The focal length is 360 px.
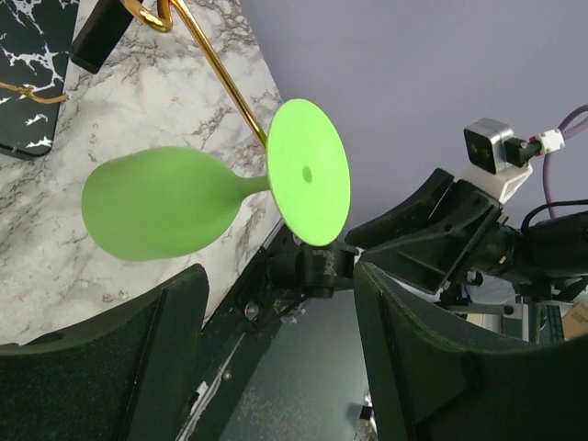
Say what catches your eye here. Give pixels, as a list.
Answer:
- green glass (155, 217)

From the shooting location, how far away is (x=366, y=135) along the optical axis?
0.710 metres

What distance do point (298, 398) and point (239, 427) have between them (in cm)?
14.9

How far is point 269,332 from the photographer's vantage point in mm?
589

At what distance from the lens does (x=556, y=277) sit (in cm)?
34.6

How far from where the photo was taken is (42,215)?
33.3 centimetres

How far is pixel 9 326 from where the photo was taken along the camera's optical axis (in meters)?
0.304

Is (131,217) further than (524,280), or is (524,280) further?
(524,280)

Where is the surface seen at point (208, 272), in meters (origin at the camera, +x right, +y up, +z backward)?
(-0.123, -0.065, -0.496)

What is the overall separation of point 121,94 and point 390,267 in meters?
0.355

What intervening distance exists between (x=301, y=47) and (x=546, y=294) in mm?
544

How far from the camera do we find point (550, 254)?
330mm

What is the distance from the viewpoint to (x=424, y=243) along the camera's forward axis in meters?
0.319

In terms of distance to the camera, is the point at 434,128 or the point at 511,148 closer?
the point at 511,148

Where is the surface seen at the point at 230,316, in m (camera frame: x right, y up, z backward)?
(-0.097, -0.132, -0.521)

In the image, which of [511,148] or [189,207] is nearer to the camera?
[189,207]

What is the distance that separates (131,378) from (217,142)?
49.0cm

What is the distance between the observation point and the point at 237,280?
542mm
